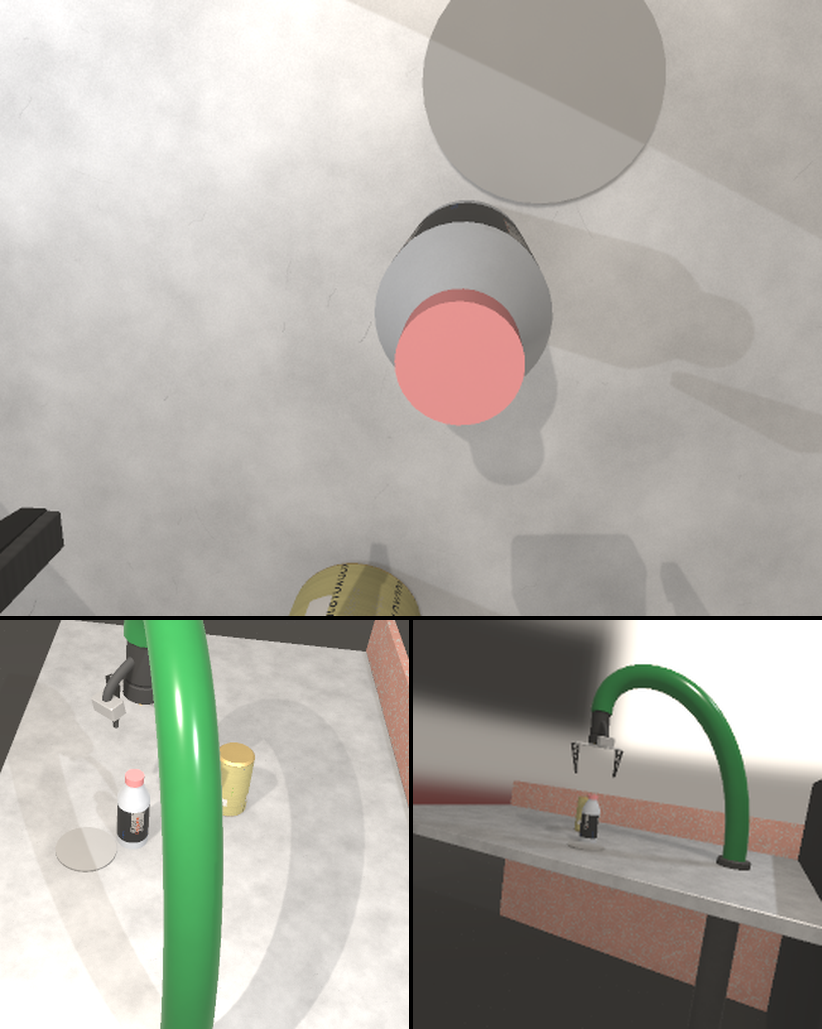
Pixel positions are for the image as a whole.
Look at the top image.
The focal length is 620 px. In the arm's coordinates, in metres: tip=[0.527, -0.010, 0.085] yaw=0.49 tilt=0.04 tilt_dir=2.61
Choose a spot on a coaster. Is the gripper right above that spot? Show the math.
Coaster: at (543, 76)
Where the gripper would land: (451, 398)
Offset right in the image ≈ 0.029 m
Offset up in the image ≈ 0.088 m
Image right, in the arm's axes = (cos(yaw), sin(yaw)) = (cos(0.49), sin(0.49)) = (0.882, 0.471)
Image up, in the arm's axes = (-sin(yaw), cos(yaw)) = (-0.471, 0.882)
Move = offset right * image right + offset up * image up = 0.029 * (0.882, 0.471) + 0.088 * (-0.471, 0.882) = (-0.016, 0.091) m
Target = tip + move = (0.527, -0.010) + (-0.016, 0.091) = (0.511, 0.081) m
Length of the move = sqrt((-0.016)^2 + 0.091^2) = 0.092 m
Lined up (within 0.02 m)? 0.092 >= 0.02, so no
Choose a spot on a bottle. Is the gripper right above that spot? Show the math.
Bottle: at (461, 326)
Where the gripper would land: (451, 398)
Offset right in the image ≈ 0.001 m
Offset up in the image ≈ 0.017 m
Image right, in the arm's axes = (cos(yaw), sin(yaw)) = (cos(0.49), sin(0.49)) = (0.882, 0.471)
Image up, in the arm's axes = (-sin(yaw), cos(yaw)) = (-0.471, 0.882)
Move = offset right * image right + offset up * image up = 0.001 * (0.882, 0.471) + 0.017 * (-0.471, 0.882) = (-0.007, 0.015) m
Target = tip + move = (0.527, -0.010) + (-0.007, 0.015) = (0.520, 0.005) m
Length of the move = sqrt((-0.007)^2 + 0.015^2) = 0.017 m
Lined up (within 0.02 m)? 0.017 < 0.02, so yes
